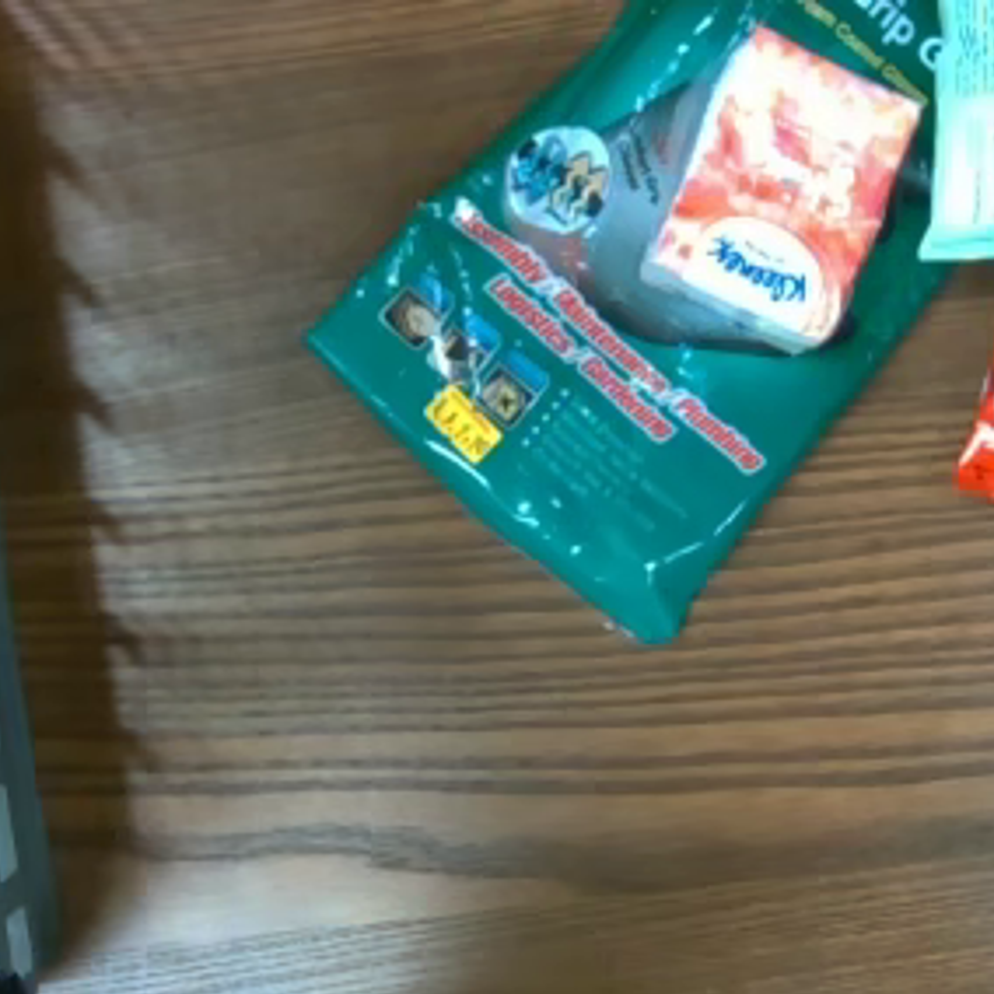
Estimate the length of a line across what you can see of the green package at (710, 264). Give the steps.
Physical size ≈ 12.7 cm
Endpoints: (520, 118), (866, 384)
Size in the image = √((866 − 520)² + (384 − 118)²) = 436 px
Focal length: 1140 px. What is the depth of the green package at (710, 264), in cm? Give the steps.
Depth = focal length × physical size ÷ size in the image = 1140 × 12.7 ÷ 436 = 33.2 cm
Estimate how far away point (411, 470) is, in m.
0.356
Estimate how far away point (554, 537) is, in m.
0.339
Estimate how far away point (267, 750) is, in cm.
36.6
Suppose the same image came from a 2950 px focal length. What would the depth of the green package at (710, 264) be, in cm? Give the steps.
Depth = focal length × physical size ÷ size in the image = 2950 × 12.7 ÷ 436 = 85.9 cm
